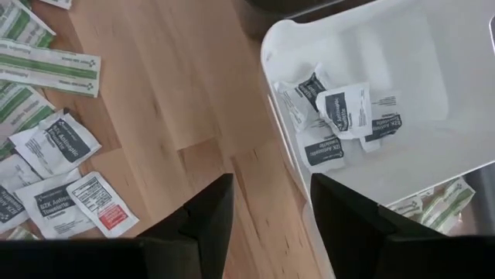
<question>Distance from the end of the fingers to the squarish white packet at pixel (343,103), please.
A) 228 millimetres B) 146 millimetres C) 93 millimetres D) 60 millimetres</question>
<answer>B)</answer>
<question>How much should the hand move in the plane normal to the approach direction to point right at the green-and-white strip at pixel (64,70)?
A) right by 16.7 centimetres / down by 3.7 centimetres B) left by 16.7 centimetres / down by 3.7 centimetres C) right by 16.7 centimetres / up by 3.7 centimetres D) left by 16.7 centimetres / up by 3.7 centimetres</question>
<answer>D)</answer>
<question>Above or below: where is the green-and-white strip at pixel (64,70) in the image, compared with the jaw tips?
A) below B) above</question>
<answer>B)</answer>
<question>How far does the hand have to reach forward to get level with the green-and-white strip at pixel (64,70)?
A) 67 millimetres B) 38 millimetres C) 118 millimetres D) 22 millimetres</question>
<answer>C)</answer>
